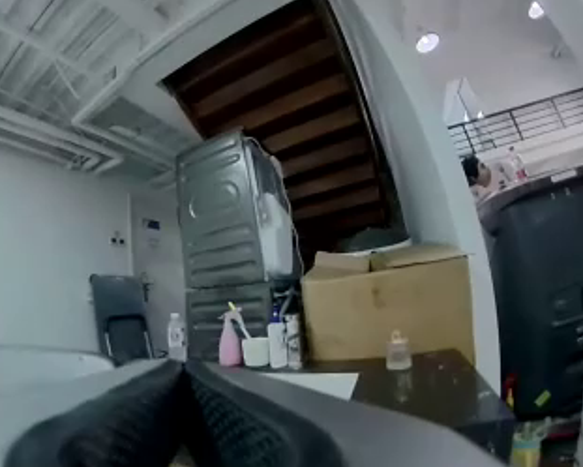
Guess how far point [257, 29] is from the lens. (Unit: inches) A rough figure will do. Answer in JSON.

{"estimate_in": 70}

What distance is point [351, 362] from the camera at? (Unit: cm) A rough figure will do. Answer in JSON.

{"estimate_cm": 93}

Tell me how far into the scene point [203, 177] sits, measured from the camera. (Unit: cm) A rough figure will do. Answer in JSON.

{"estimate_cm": 155}

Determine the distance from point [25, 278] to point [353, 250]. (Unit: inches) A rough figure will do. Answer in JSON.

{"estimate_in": 101}

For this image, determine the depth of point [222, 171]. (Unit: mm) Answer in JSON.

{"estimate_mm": 1515}

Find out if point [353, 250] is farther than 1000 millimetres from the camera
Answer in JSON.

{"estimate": true}

